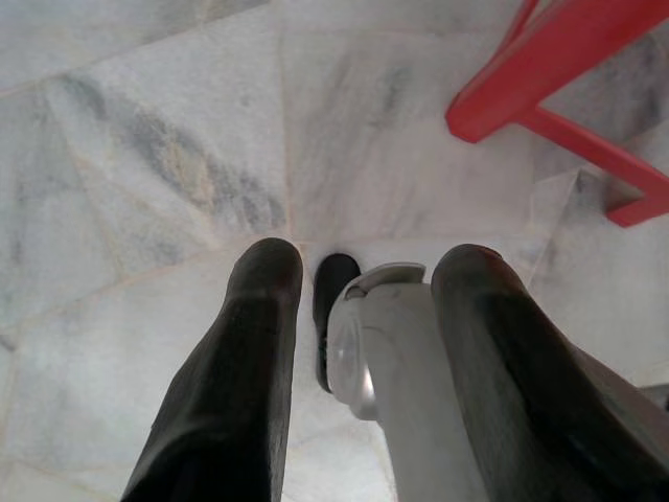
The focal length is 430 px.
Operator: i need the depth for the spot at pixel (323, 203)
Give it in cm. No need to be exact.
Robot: 63
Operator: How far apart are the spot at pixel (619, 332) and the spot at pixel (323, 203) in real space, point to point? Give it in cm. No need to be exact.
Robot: 50
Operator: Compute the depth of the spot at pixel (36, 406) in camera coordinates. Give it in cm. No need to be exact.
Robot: 62
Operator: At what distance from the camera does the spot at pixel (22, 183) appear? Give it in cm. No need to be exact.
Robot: 62
